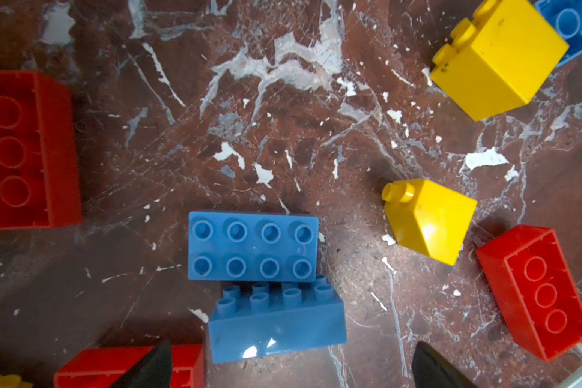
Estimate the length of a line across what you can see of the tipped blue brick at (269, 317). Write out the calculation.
Physical size ~ 6.3 cm
Opposite edges: (208, 327), (344, 306)
Size in pixels = sqrt((344 - 208)**2 + (327 - 306)**2) = 138 px
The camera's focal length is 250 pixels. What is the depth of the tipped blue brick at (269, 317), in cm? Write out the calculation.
Distance = focal length * physical size / size in pixels = 250 * 6.3 / 138 = 11.4 cm
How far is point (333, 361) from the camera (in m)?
0.155
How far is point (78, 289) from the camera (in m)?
0.139
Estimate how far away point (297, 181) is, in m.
0.144
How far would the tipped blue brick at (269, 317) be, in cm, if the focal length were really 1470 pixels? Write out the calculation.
Distance = focal length * physical size / size in pixels = 1470 * 6.3 / 138 = 67.1 cm
